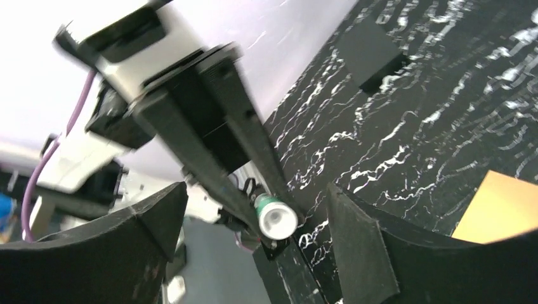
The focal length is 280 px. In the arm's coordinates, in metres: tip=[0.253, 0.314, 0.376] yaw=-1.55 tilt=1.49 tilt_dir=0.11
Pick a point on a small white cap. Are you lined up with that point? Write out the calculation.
Small white cap: pixel (279, 221)
Where the gripper would land if lowered straight down: (279, 196)
Gap right in the image ~ -0.005 m
Gap up in the image ~ -0.013 m
Image right, in the arm's axes = (cos(yaw), sin(yaw)) = (cos(-1.55), sin(-1.55)) = (0.021, -1.000)
Image up, in the arm's axes = (-sin(yaw), cos(yaw)) = (1.000, 0.021)
Move = gap right * image right + gap up * image up = -0.005 * (0.021, -1.000) + (-0.013) * (1.000, 0.021) = (-0.013, 0.005) m
New position = tip + move = (0.253, 0.314) + (-0.013, 0.005) = (0.240, 0.319) m
Length of the move = sqrt((-0.013)**2 + 0.005**2) = 0.014 m
Lined up (within 0.02 m)? 0.014 < 0.02, so yes
